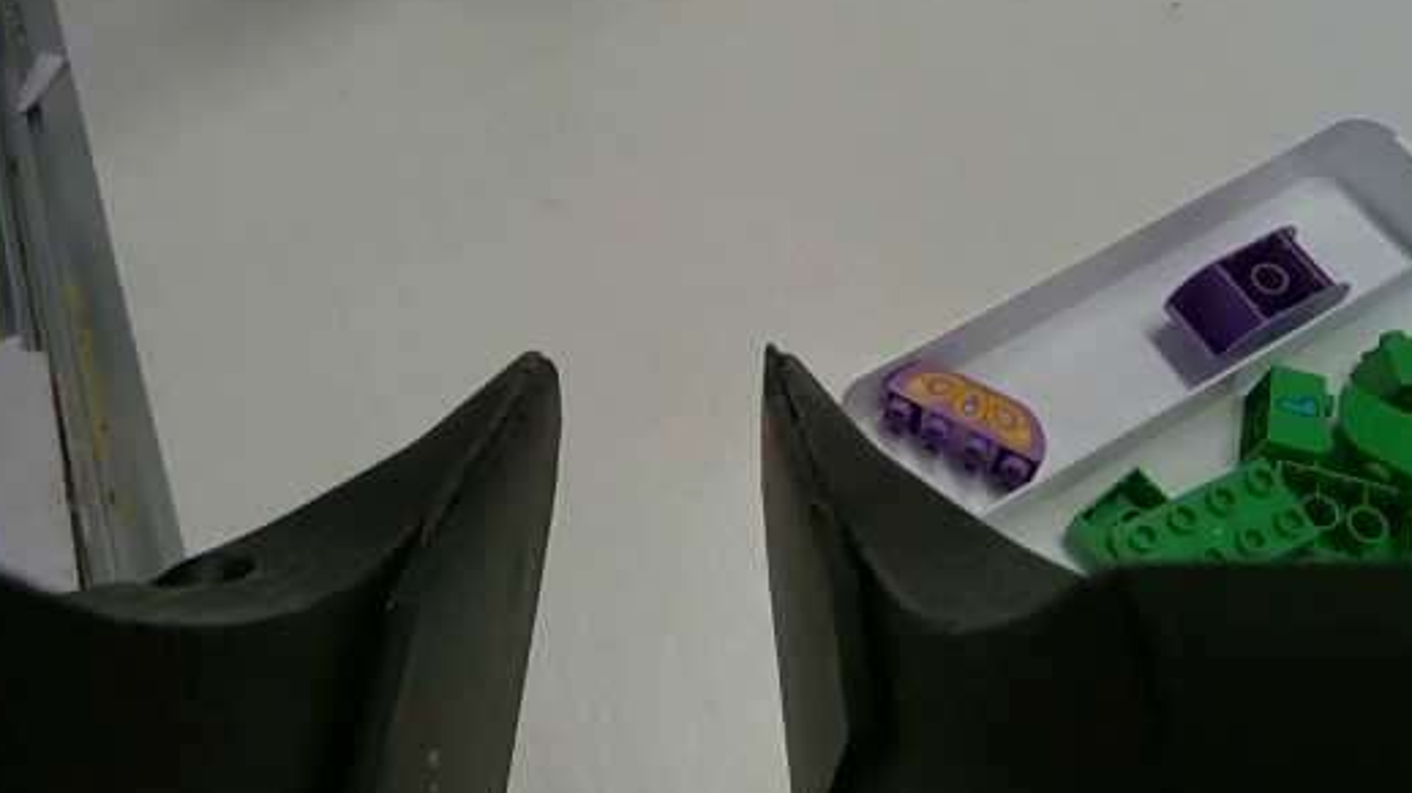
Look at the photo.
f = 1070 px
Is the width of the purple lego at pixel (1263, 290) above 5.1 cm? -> No.
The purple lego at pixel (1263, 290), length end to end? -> Around 5.3 cm.
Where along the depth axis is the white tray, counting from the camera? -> Around 44.6 cm.
